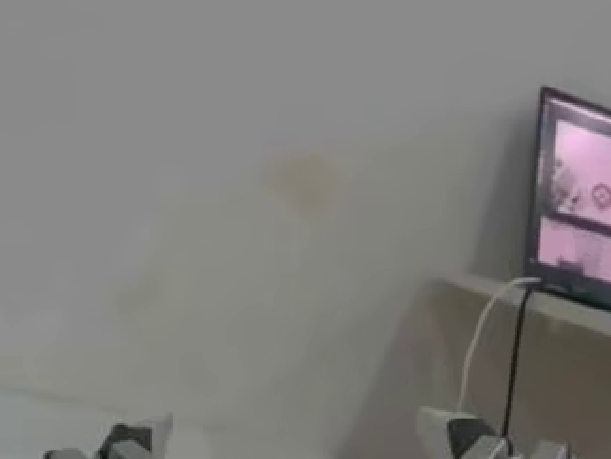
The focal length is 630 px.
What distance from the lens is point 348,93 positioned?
746 mm

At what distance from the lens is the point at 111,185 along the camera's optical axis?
0.686 m

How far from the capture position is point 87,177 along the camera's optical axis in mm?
679

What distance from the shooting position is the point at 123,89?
0.681 metres

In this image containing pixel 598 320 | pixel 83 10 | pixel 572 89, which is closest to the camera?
pixel 598 320

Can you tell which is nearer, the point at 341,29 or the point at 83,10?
the point at 83,10

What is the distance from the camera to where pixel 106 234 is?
68.8 cm

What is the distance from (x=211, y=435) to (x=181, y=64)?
1.387 ft

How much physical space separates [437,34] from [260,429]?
520 mm

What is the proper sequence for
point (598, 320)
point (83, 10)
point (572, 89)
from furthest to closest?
point (572, 89) > point (83, 10) > point (598, 320)

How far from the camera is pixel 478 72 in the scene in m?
0.786

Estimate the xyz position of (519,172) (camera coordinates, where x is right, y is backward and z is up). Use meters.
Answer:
(0.268, -0.808, 0.070)

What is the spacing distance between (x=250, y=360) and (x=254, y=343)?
0.021 meters

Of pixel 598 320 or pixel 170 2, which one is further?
pixel 170 2

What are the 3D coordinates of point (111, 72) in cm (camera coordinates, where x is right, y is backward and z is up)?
(-21.1, -67.7, 16.9)

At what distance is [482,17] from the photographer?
30.84 inches

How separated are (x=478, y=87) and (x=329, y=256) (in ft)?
0.903

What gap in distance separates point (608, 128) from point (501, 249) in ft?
0.631

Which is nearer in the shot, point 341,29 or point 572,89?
point 341,29

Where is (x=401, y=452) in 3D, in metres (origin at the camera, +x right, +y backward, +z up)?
(0.123, -0.794, -0.288)

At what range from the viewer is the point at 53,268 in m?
0.676

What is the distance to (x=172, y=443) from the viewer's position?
2.142 ft

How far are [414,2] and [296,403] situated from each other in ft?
1.635
